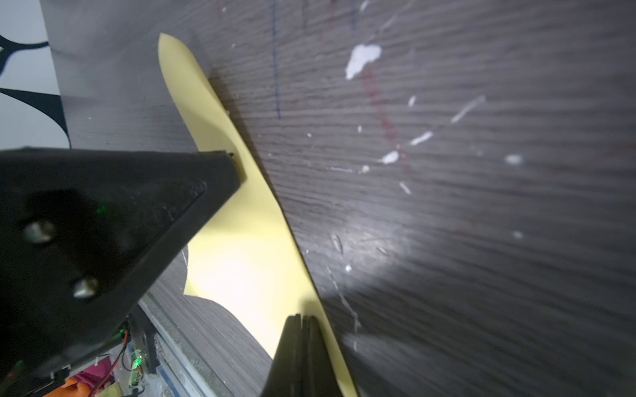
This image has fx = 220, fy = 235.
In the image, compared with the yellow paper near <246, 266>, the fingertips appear lower.
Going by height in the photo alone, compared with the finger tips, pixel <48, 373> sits lower.
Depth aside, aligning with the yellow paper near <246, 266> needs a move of 3.4 cm left and 0.5 cm up.
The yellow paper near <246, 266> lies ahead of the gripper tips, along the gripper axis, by 2.8 cm.
